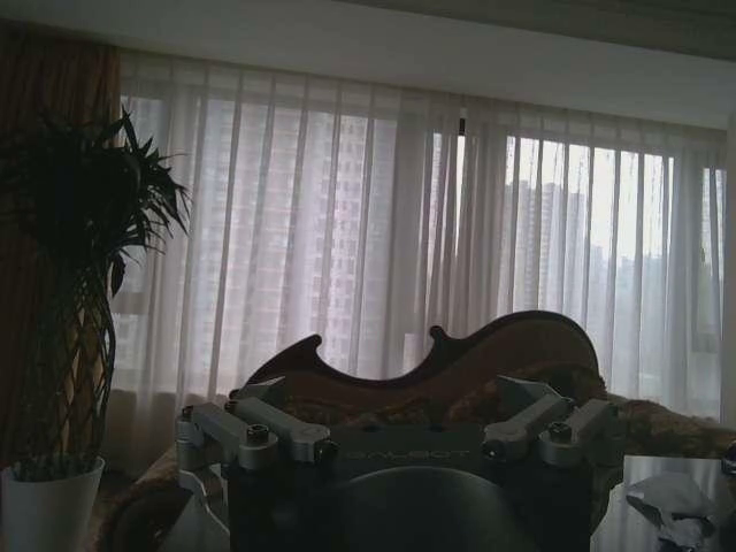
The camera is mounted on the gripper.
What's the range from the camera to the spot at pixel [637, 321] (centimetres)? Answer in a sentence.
In camera coordinates, the spot at pixel [637, 321] has a depth of 286.5 cm.
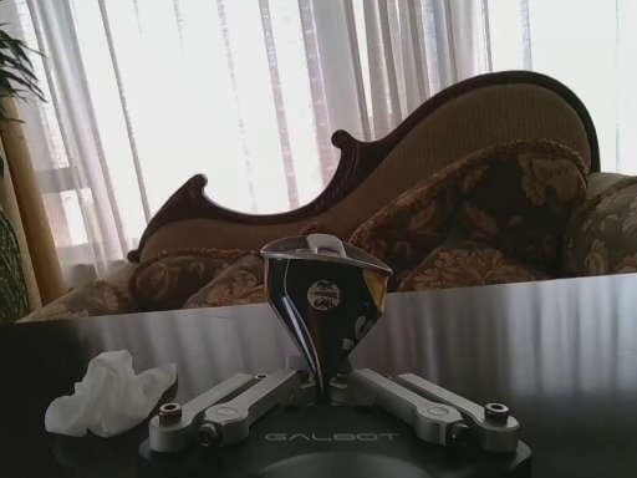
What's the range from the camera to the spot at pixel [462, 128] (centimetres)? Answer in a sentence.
In camera coordinates, the spot at pixel [462, 128] has a depth of 158.0 cm.
